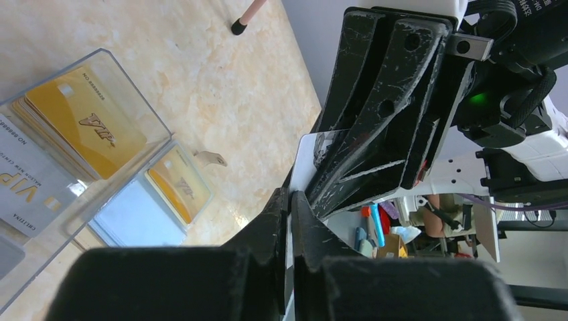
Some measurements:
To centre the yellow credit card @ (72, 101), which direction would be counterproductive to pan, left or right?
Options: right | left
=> right
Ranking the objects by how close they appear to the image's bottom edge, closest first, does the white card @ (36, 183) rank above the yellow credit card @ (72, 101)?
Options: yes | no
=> yes
